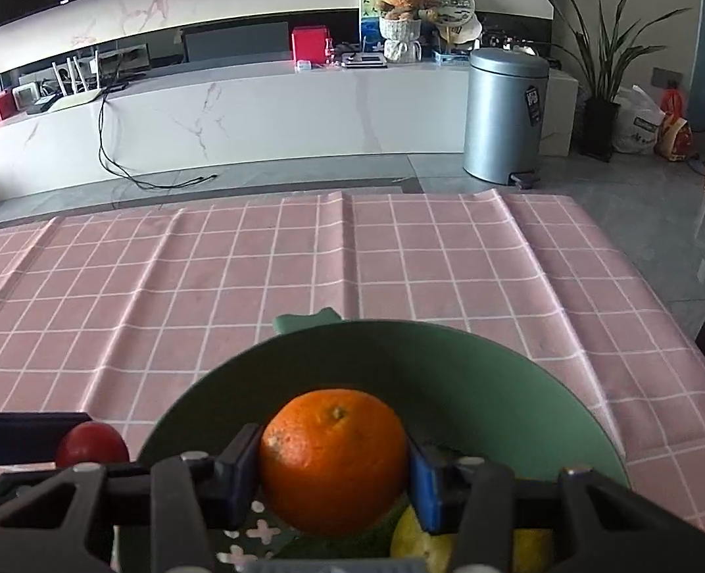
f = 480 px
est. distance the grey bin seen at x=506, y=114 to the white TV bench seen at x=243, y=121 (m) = 0.85
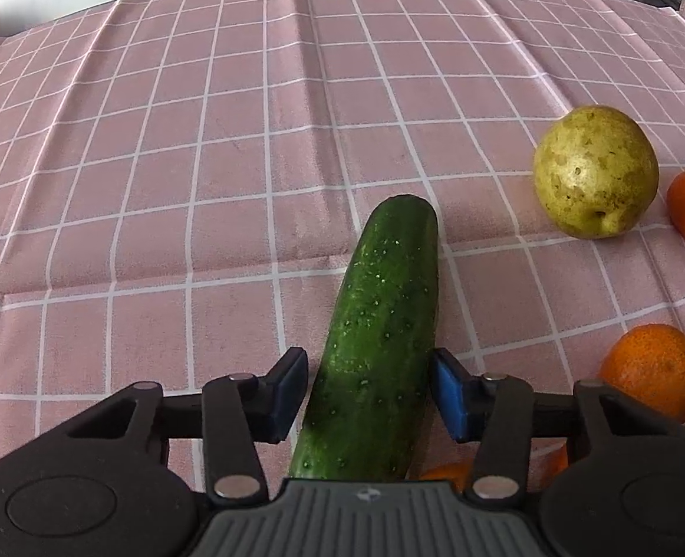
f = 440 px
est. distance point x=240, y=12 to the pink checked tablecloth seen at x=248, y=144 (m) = 0.17
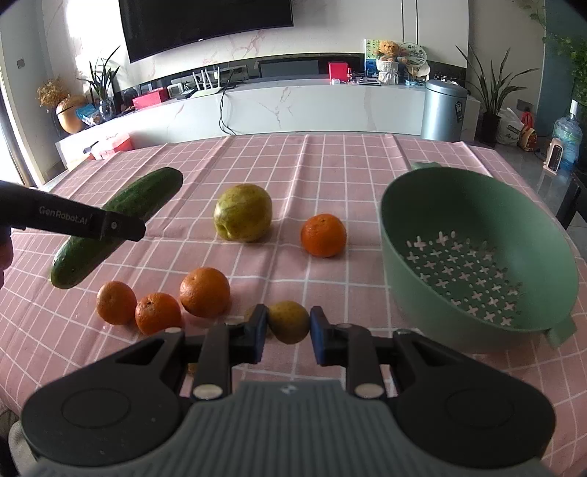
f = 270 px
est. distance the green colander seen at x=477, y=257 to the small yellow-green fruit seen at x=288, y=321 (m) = 0.25
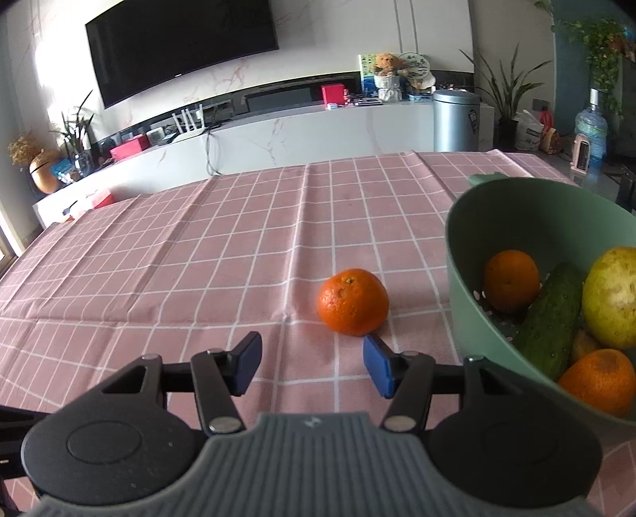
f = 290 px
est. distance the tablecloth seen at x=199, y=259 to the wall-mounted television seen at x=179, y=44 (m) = 1.70
